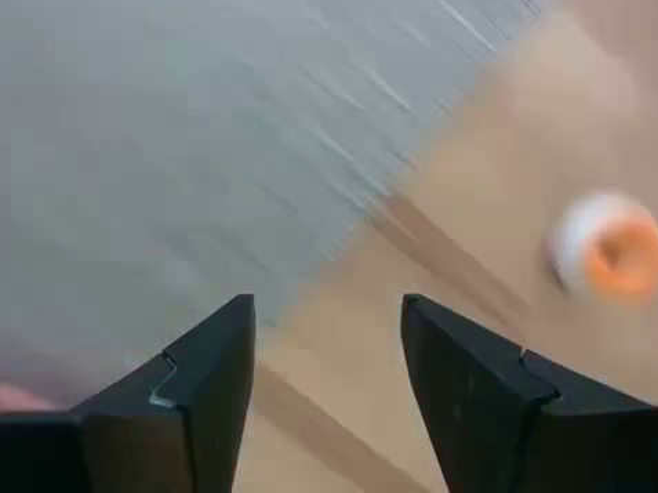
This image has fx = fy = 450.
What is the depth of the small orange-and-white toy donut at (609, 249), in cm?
22.1
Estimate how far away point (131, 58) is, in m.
0.194
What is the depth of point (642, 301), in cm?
22.0
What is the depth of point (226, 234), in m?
0.201
